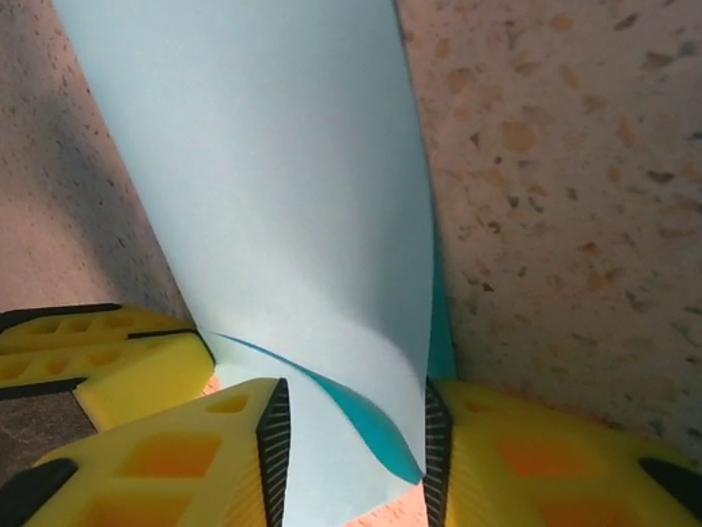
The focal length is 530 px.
- The paper at column 230, row 23: nearer than 120 mm to the end effector's fingertips?
a. No
b. Yes
- b. Yes
